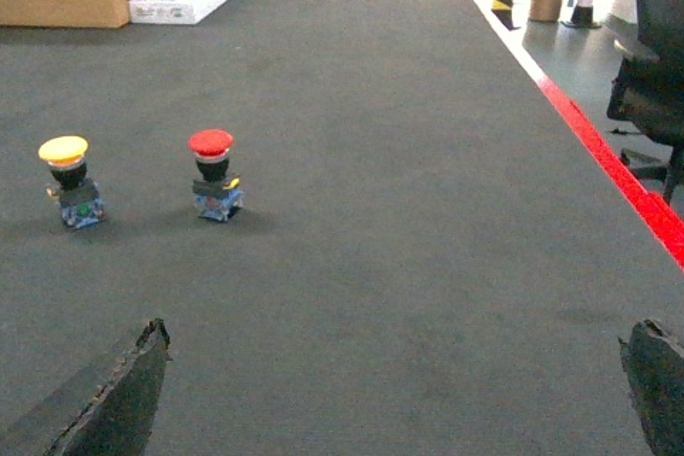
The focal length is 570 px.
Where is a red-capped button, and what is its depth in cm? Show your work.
Location: (209, 142)
Edge pixels: (188, 143), (232, 143)
Apparent size = 232 - 188 = 44 px
Physical size ~ 3.9 cm
Distance = focal length * physical size / apparent size = 570 * 3.9 / 44 = 50.5 cm
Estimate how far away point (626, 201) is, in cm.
58.5
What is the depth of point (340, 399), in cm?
35.9
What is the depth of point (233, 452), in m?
0.327
